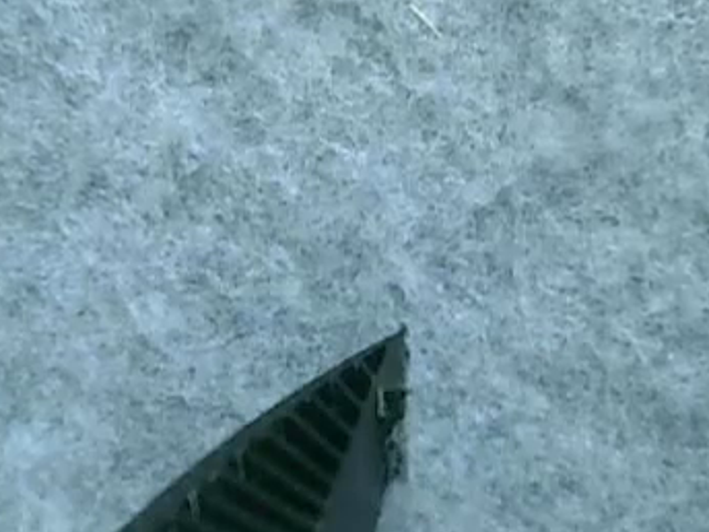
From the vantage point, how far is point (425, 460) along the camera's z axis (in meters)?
0.133

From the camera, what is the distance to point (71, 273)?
142mm

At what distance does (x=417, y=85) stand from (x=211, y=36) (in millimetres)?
31

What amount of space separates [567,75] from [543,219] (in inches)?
0.82

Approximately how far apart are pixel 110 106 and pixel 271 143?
0.081 feet

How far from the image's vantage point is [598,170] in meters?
0.128

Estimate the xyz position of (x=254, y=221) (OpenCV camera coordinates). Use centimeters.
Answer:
(-1.4, -0.6, 13.7)

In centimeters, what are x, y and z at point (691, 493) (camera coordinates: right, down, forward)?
(4.7, 3.2, 12.7)

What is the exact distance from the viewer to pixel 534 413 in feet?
0.429

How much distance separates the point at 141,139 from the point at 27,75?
2.0cm

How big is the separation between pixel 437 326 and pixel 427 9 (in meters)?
0.046

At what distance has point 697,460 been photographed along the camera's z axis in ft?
0.417

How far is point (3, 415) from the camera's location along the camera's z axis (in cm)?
14.3

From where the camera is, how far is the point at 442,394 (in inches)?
5.23

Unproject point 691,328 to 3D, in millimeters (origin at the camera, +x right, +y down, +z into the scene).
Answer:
(47, 9, 127)

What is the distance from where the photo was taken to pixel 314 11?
13.5cm

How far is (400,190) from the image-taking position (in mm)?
133

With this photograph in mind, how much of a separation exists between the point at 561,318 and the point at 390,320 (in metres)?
0.024
